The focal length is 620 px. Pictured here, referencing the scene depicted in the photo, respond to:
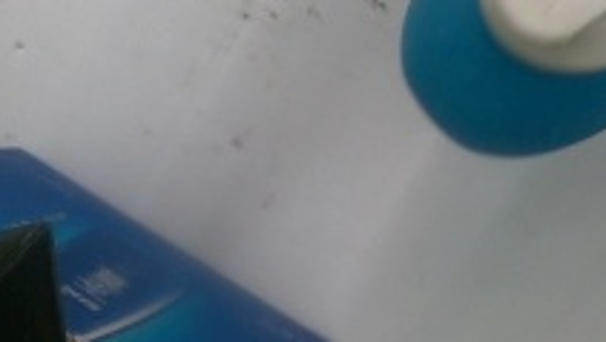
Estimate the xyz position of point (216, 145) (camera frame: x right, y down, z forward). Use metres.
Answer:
(-0.054, -0.016, 0.391)

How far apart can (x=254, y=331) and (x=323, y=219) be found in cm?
8.3

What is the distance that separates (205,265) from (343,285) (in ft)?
0.293

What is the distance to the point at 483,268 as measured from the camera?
38.0cm

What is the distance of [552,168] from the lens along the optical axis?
0.371m

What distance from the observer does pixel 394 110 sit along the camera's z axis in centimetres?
37.8

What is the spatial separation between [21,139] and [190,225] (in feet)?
0.420

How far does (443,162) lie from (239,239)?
0.443 ft

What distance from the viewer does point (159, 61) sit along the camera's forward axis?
15.38 inches

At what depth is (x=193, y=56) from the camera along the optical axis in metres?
0.388

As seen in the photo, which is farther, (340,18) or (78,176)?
(78,176)

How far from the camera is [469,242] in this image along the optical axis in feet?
1.246

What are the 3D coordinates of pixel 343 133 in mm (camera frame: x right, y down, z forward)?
(24, -22, 382)

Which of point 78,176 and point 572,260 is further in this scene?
point 78,176

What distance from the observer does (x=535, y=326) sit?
38.0 cm

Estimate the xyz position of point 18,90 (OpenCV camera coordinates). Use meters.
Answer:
(-0.187, -0.053, 0.403)

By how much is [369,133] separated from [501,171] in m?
0.081

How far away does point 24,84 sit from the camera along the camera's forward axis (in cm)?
40.2

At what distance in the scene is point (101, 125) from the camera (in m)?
0.399

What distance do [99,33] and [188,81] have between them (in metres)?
0.066
